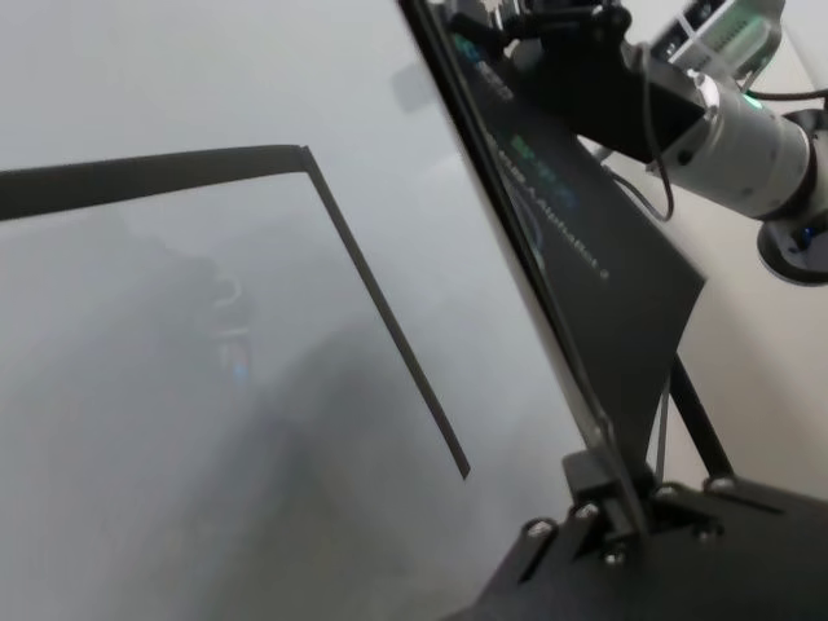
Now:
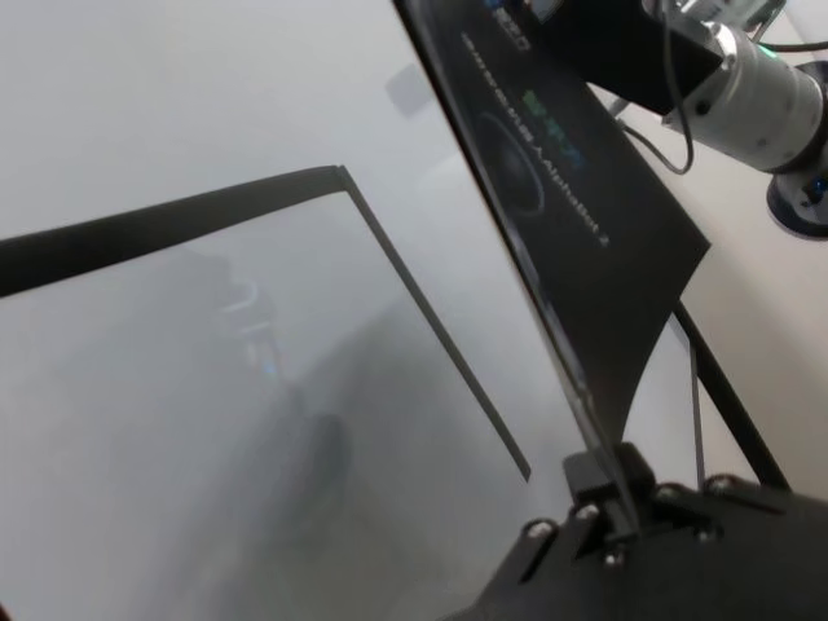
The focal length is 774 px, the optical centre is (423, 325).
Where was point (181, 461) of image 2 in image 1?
[44, 359]
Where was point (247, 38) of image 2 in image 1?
out of view
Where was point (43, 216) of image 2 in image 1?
out of view
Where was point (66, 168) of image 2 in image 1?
out of view
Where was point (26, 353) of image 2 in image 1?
out of view
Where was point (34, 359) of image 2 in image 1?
out of view
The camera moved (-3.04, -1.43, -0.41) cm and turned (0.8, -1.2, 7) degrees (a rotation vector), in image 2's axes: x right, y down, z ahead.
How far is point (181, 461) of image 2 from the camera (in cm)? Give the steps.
Same point in image 1: (44, 359)
Lens distortion: small
With the camera's turn undone = (44, 359) rotated by (-0.8, 1.2, -7) degrees = (71, 414)
Shift in x = 71 - 181 = -110 px
Pixels from centre = 71 - 423 = -352 px
Depth = (focal length * move right - pixels from centre * move ahead) / shift = (774 * (-3.04) - (-352) * (-0.41)) / (-110) = (-2352.96 - 144.32) / (-110) = -2497.28 / (-110) = 22.7 cm
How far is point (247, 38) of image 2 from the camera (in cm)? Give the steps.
Same point in image 1: out of view, so can't triangulate
Depth by eye ~ 38.7 cm
